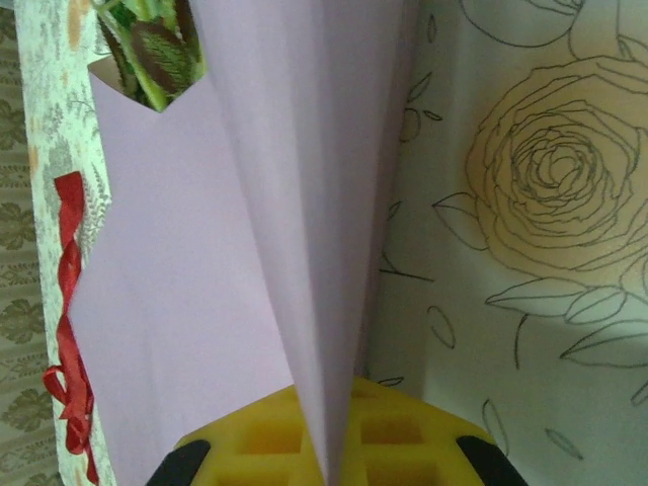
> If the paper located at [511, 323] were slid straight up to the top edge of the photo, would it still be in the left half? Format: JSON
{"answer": "no"}
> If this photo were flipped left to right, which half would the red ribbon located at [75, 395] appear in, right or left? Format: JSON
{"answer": "right"}
